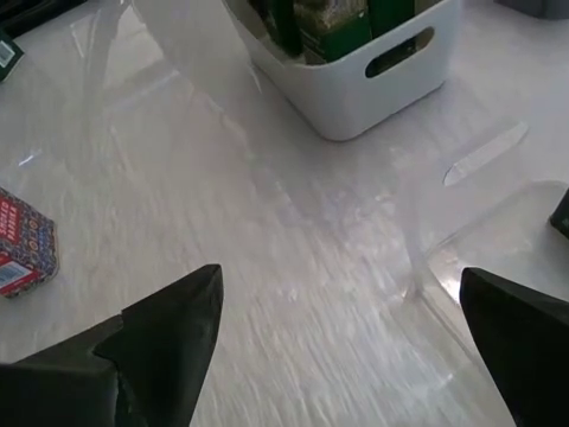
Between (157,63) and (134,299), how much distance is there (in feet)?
0.968

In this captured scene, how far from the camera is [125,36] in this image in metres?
0.512

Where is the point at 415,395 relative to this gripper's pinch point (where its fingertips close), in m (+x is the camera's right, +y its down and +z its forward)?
(0.055, 0.081, 0.096)

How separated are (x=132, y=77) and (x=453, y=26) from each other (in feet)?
1.152

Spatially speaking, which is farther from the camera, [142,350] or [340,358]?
[340,358]

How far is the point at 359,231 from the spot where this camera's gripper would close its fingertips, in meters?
0.163

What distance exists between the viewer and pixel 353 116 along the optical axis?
0.941ft

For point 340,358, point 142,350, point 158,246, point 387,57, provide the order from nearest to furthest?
point 142,350 → point 340,358 → point 387,57 → point 158,246

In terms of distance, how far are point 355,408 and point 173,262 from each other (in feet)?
0.544

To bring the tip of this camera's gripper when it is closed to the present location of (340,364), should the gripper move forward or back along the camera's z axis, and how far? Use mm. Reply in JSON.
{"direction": "forward", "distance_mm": 116}

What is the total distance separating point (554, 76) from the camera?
0.959ft

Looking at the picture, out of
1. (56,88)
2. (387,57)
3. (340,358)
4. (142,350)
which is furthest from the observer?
(56,88)

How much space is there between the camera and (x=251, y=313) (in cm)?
25.6

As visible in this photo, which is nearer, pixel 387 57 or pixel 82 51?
pixel 387 57

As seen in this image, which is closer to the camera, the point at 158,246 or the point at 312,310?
the point at 312,310

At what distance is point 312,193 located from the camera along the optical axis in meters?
0.296

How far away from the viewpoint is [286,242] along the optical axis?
0.279 meters

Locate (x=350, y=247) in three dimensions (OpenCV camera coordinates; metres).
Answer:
(0.046, 0.023, 0.263)

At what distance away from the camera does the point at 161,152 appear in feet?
1.209

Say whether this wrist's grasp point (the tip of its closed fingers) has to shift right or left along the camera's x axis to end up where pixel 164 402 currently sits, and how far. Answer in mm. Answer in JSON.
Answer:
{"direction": "left", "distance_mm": 40}

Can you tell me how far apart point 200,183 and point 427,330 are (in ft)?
0.702

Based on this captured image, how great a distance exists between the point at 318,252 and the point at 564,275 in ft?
0.494

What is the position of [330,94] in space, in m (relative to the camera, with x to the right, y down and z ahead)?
(0.032, -0.082, 0.263)

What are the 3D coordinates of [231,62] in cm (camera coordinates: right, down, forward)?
(-5.6, -16.3, 41.8)

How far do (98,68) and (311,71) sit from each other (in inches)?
13.88

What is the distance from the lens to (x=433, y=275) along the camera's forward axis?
236mm

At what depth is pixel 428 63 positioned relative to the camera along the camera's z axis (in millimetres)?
282
